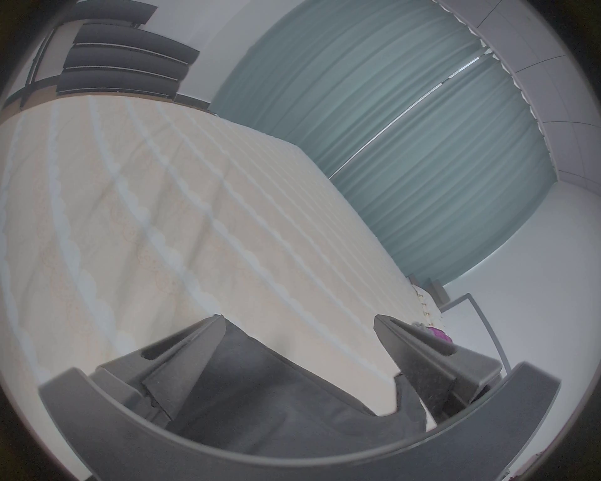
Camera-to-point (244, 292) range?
16.5 cm
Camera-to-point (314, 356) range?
17.5 cm
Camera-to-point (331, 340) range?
21.1 cm
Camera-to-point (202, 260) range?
15.0 cm
